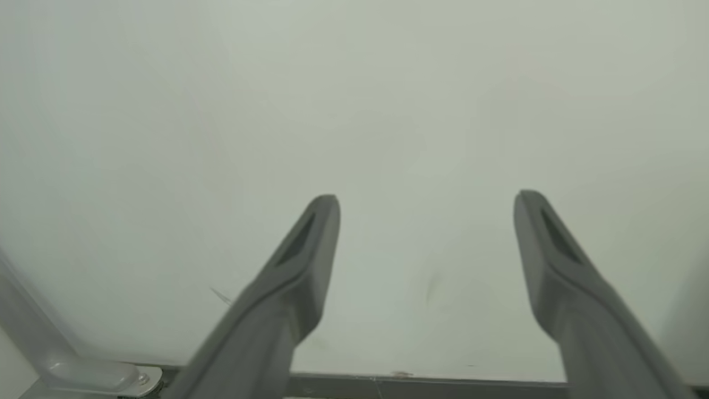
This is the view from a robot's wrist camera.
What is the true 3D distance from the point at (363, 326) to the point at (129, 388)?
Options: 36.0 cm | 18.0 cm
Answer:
36.0 cm
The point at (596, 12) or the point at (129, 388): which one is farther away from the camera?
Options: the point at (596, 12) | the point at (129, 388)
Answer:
the point at (129, 388)
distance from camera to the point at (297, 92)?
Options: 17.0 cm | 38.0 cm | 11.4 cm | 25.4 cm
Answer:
38.0 cm
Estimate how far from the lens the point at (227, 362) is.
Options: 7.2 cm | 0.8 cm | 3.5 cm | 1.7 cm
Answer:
7.2 cm
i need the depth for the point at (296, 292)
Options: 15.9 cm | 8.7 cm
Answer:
8.7 cm
